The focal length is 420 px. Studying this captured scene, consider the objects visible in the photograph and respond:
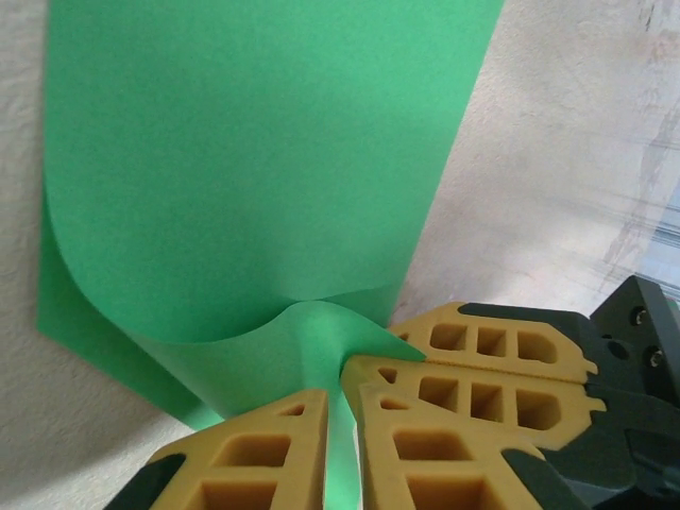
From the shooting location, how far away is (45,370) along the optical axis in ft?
0.224

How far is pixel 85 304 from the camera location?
0.225 feet

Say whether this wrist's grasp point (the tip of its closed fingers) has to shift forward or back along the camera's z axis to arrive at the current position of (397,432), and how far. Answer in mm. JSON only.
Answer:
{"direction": "back", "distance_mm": 24}

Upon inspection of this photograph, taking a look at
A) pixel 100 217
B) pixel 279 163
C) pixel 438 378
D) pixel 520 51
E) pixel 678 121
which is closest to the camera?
pixel 100 217

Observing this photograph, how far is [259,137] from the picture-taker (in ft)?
0.263

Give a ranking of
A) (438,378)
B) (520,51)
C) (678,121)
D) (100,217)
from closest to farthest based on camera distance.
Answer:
(100,217), (438,378), (520,51), (678,121)

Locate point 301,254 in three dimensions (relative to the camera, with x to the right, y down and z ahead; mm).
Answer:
(-8, 1, 100)

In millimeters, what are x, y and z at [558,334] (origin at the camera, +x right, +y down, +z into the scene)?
(64, 23, 117)

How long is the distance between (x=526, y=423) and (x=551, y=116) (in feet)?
0.406

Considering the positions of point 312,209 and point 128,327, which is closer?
point 128,327

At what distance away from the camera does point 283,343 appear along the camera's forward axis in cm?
9.7

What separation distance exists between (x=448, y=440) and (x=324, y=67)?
74 mm

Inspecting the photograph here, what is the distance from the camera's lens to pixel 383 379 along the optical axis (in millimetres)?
110

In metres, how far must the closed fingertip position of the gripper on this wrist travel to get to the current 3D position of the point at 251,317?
0.028

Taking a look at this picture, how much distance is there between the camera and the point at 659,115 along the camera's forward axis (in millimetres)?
295

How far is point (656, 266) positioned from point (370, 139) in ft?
2.005

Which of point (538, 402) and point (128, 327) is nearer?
point (128, 327)

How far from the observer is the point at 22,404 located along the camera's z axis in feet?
0.223

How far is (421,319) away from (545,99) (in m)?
0.101

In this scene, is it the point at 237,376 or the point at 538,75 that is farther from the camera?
the point at 538,75

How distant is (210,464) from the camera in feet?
0.203

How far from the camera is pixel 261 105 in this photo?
78 mm

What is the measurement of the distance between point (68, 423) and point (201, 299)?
3.2 cm

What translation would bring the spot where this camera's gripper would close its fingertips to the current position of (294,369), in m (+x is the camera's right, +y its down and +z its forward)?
(-0.011, -0.006, 0.007)

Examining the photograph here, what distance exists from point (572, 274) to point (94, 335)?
30.5 centimetres

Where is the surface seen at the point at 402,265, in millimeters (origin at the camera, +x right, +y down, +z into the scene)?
(21, 4, 132)

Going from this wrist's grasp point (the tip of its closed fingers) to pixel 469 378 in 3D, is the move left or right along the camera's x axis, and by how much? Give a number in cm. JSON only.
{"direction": "right", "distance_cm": 3.4}
